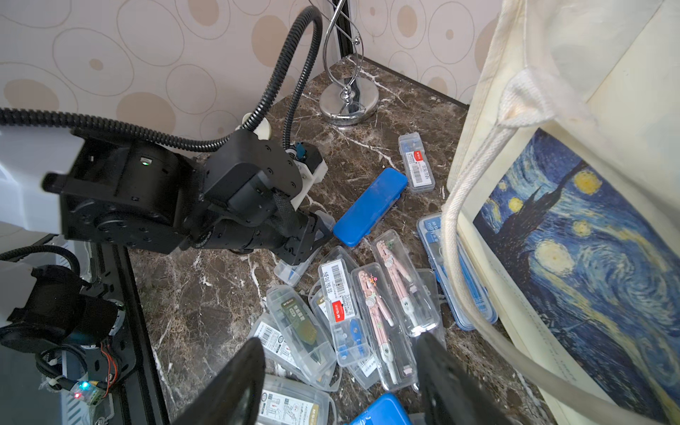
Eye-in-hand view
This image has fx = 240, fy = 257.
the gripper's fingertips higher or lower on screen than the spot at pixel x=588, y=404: higher
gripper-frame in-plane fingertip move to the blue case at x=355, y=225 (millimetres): right: 25 and down: 108
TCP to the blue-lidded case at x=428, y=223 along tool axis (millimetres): 266
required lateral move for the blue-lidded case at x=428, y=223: right
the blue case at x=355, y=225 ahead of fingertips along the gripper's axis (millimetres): 280
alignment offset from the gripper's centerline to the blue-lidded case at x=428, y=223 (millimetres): right: 139 and down: 96
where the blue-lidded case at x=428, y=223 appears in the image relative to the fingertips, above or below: above
